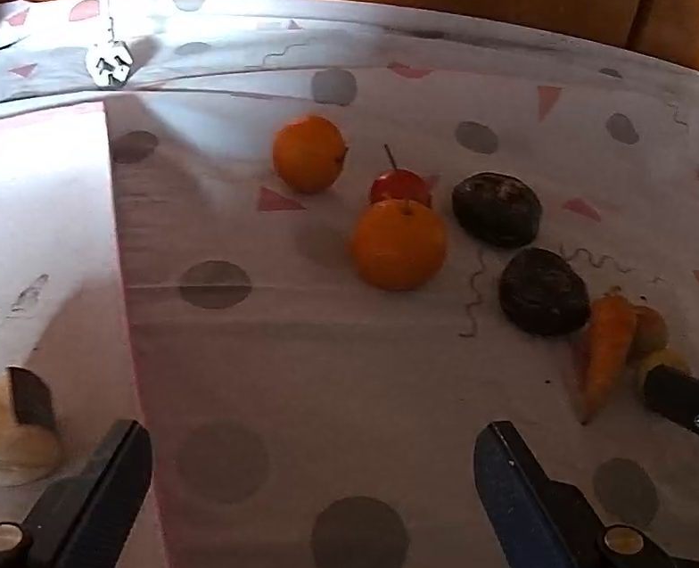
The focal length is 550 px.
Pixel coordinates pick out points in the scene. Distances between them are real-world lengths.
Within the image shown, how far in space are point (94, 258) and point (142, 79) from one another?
0.632ft

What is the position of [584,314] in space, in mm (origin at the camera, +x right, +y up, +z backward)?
(105, -14, -229)

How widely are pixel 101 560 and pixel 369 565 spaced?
0.097 meters

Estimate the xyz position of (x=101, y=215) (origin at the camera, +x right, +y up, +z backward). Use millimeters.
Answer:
(-118, 33, -241)

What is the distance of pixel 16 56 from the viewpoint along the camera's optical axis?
1.226ft

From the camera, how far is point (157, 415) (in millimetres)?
177

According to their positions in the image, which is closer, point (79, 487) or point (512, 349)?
point (79, 487)

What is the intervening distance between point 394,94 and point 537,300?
0.190 meters

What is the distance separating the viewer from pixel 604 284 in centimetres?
26.9

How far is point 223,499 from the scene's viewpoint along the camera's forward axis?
0.526 feet

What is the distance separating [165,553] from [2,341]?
0.359 feet

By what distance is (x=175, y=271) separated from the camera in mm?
227

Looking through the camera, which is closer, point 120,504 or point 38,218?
point 120,504

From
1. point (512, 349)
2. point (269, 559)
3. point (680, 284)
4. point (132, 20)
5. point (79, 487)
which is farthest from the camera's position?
point (132, 20)

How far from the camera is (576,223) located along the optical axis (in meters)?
0.304

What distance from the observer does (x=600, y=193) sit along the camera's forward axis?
33.2 centimetres

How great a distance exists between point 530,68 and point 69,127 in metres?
0.384

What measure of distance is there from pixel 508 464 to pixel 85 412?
14.2cm

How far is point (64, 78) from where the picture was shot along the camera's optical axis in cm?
34.8

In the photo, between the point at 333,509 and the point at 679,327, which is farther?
the point at 679,327

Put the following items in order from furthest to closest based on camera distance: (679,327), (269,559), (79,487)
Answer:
(679,327) → (269,559) → (79,487)

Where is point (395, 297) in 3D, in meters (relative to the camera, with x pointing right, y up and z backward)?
(0.020, -0.006, -0.238)

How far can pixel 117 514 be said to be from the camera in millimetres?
88
